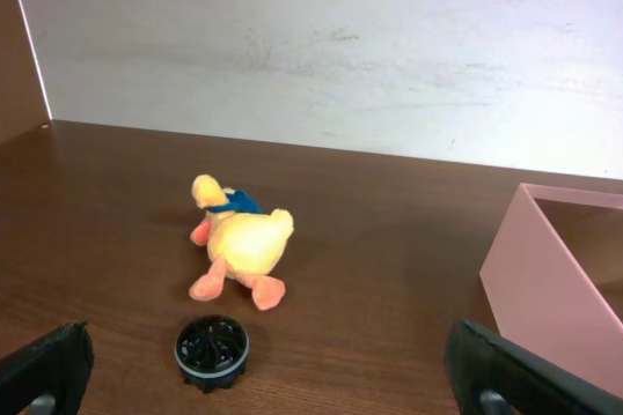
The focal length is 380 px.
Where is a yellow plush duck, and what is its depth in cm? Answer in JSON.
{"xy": [242, 235], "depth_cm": 32.3}
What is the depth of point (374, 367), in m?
0.279
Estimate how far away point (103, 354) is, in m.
0.281
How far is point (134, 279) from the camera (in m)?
0.350
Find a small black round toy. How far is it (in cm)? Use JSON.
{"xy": [212, 348], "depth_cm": 25.9}
